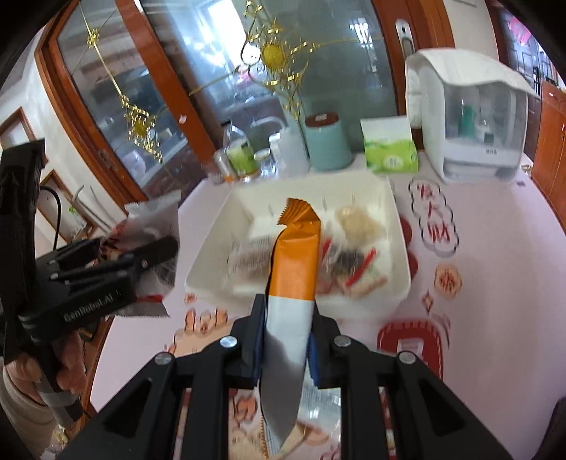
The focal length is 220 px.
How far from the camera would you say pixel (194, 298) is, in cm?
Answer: 40 cm
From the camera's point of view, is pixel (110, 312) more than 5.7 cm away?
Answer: yes
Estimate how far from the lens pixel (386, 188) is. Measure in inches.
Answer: 13 in
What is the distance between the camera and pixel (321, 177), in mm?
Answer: 380 mm
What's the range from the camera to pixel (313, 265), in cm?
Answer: 10 cm
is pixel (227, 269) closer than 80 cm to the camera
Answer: yes
